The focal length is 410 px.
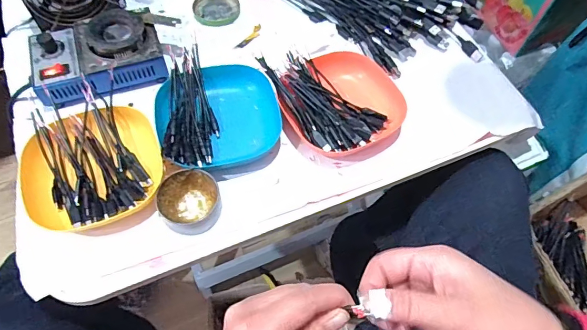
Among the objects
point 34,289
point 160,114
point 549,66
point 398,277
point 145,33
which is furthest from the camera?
point 549,66

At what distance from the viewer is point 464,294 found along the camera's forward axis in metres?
0.258

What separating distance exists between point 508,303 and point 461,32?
442 millimetres

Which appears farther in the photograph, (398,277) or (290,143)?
(290,143)

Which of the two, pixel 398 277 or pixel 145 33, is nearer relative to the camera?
pixel 398 277

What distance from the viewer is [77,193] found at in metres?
0.434

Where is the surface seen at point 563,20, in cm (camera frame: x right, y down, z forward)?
(58.5, -31.5, 89.3)

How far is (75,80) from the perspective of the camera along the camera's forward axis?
48.3cm

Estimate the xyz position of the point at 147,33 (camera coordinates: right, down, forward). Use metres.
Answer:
(-0.181, -0.164, 0.511)

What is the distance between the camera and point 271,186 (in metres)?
0.459

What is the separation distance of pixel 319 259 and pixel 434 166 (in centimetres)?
49.7

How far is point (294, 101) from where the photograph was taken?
483mm

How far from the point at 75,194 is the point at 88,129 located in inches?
3.05

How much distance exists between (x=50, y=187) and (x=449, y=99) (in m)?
0.473

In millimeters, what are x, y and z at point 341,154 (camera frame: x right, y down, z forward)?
(55, -12, 466)

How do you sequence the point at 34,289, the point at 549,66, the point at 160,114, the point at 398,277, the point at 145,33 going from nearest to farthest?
the point at 398,277
the point at 34,289
the point at 160,114
the point at 145,33
the point at 549,66

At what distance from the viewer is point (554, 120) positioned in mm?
807

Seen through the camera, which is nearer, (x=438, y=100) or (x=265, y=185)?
(x=265, y=185)

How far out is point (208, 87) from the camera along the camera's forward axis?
51.3 centimetres

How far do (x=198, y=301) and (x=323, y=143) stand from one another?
0.618 meters

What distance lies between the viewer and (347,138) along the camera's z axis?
46.4 centimetres

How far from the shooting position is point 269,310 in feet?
0.839

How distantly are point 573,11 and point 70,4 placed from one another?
93.2cm
